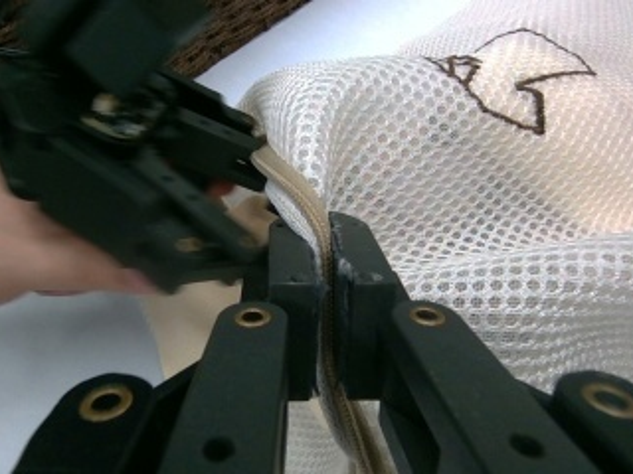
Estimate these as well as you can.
Measured from the camera, the point at 180,113 is 6.5 inches away.
The z-distance from the camera to the point at 295,232 is 4.8 inches.
Comparing how far the point at 600,151 and the point at 109,206 are from the camera, the farther is the point at 600,151.
Between the point at 256,362 and the point at 80,174, the one that comes first in depth is the point at 256,362.
In camera coordinates, the point at 212,354 has a depth of 2.5 inches.
